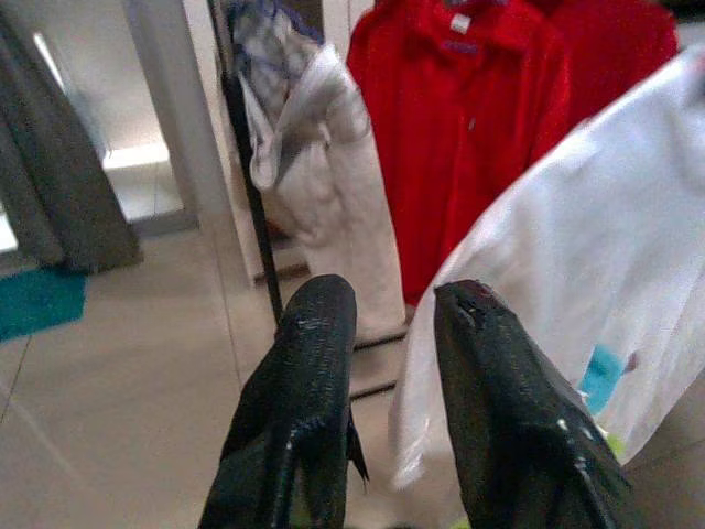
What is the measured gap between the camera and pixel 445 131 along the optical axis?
2.518ft

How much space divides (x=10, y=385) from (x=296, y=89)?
107.9 centimetres

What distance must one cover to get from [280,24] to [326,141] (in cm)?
18.2

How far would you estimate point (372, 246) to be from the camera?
2.287 ft

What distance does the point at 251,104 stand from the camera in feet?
2.164

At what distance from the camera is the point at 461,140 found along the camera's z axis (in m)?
0.769

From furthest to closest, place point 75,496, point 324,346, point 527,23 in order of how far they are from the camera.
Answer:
point 75,496, point 527,23, point 324,346

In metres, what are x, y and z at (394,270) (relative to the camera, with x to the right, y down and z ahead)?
(0.060, 0.011, 0.728)

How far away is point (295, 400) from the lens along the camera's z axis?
2.42 inches

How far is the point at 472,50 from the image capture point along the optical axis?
68.8cm

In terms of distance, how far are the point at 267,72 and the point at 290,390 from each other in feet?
2.247

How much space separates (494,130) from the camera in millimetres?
746

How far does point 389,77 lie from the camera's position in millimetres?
749

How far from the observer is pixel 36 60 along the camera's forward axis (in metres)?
1.041

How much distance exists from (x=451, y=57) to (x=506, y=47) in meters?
0.084

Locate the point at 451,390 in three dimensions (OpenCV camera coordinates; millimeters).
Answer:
(17, 23, 82)

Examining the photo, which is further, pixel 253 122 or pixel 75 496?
pixel 75 496

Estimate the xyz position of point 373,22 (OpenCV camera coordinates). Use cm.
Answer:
(2.6, -39.5, 73.1)

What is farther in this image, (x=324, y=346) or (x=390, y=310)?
(x=390, y=310)

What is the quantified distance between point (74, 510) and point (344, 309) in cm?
105.2

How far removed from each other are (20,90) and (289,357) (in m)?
1.315

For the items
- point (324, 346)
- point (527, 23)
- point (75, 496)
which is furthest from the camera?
point (75, 496)

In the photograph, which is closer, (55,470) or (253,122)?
(253,122)
